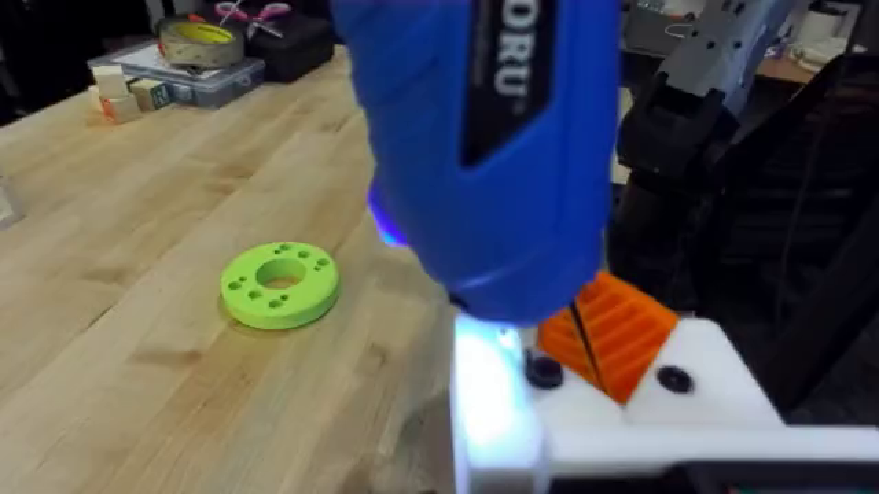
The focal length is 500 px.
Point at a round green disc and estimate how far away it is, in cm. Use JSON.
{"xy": [279, 283], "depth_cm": 40.6}
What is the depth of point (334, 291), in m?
0.39
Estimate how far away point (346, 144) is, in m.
0.62
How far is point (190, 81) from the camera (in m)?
0.65
